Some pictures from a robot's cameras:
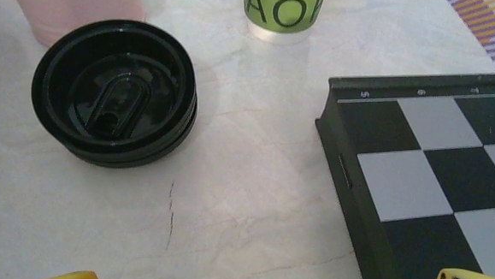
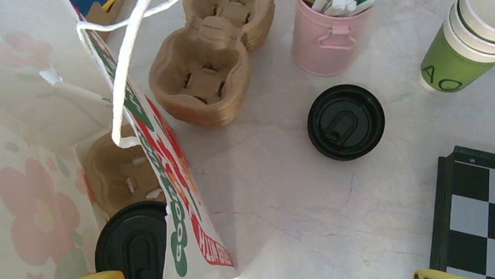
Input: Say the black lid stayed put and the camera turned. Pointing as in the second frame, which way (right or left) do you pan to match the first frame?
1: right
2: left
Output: 1
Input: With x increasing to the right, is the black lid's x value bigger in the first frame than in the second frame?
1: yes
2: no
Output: 2
